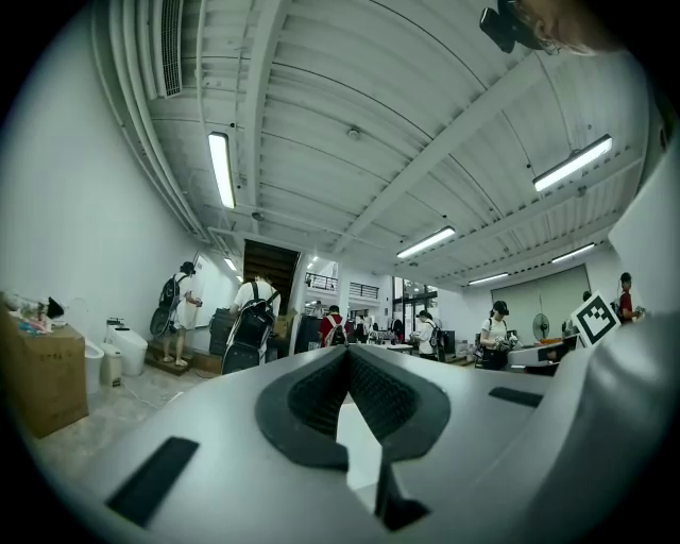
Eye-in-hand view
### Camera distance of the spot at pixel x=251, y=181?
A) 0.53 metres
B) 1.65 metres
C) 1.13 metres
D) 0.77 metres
B)

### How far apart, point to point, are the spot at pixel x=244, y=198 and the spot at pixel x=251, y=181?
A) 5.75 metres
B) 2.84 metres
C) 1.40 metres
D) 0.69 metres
D)

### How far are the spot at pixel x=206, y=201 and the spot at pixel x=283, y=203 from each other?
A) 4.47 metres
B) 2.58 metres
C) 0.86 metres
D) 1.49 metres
D)

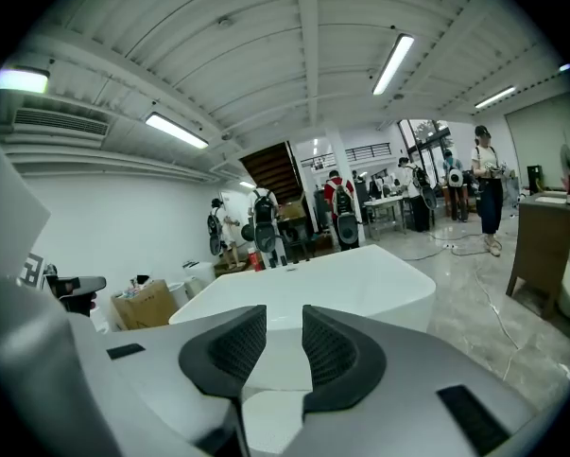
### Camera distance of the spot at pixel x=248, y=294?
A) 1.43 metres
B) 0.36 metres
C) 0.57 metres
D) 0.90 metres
D)

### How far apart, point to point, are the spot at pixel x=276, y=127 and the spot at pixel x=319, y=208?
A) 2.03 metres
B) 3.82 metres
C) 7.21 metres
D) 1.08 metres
A)

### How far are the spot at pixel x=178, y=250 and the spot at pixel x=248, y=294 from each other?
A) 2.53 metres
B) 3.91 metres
A)

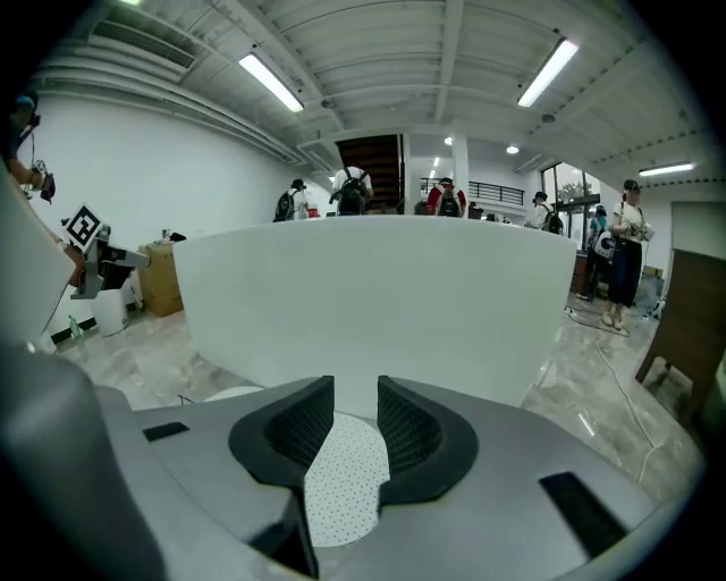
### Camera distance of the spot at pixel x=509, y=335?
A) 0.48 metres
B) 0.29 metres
B)

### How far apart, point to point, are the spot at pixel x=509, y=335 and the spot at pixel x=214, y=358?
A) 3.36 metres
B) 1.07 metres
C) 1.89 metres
B)

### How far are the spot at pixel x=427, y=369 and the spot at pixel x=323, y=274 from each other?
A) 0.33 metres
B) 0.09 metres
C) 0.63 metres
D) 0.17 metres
A)

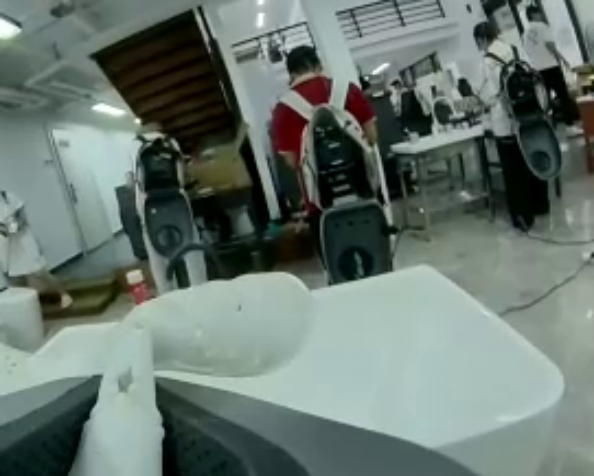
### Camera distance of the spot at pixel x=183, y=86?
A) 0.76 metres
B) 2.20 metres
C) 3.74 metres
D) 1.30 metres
C)

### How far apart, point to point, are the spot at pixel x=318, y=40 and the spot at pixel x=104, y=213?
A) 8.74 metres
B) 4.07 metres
B)

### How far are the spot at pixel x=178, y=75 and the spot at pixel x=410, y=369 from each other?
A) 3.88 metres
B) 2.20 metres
A)

